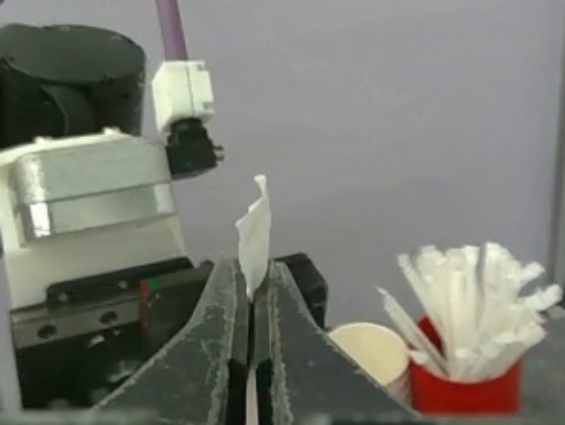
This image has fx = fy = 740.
1. Find the depth of the spot at 400,222.
~35.3 inches
2. Let me check the distance from the spot at 463,71 to the spot at 400,222.
~7.7 inches
3. 70 inches — is the spot at 493,124 closer than that to the camera? Reply YES or NO.
YES
